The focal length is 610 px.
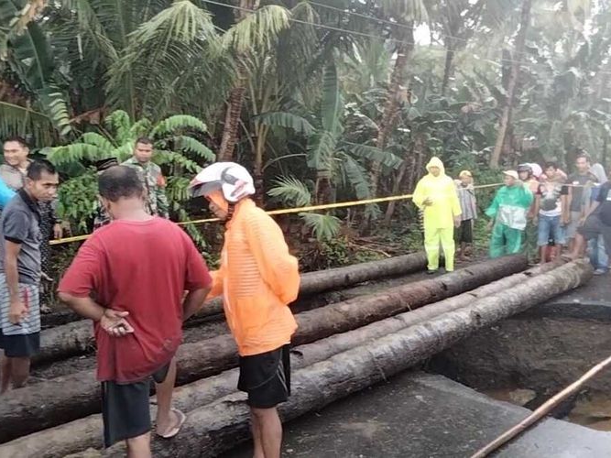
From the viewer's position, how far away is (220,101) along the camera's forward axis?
30.2ft

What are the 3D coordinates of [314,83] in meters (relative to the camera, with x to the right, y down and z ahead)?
(0.17, -2.65, 11.16)

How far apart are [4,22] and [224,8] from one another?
4.06 meters

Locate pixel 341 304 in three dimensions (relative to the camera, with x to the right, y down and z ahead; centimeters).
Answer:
(37, 78, 634)

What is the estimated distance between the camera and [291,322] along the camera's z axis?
3.37 meters

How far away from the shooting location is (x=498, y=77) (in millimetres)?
21320

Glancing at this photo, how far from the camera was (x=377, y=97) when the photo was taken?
13.9 m

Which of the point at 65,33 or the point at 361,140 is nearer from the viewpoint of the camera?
the point at 65,33

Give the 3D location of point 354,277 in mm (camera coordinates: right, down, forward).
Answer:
(659, 652, 8292)

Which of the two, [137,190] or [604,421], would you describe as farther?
[604,421]

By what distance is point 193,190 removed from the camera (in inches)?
129

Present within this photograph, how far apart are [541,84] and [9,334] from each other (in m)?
14.7

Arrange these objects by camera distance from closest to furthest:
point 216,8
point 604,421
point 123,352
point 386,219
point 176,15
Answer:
point 123,352, point 604,421, point 176,15, point 216,8, point 386,219

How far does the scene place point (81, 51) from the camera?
328 inches

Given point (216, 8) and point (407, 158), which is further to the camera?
point (407, 158)

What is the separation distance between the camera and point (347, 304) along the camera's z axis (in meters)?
6.37

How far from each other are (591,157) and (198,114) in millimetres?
10321

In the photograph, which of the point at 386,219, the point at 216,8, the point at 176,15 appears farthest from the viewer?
the point at 386,219

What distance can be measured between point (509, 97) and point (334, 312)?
10444mm

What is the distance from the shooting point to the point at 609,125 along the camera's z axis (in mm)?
14814

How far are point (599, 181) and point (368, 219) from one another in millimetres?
4216

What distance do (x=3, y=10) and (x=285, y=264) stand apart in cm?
551

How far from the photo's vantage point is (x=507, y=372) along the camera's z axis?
7.26 metres
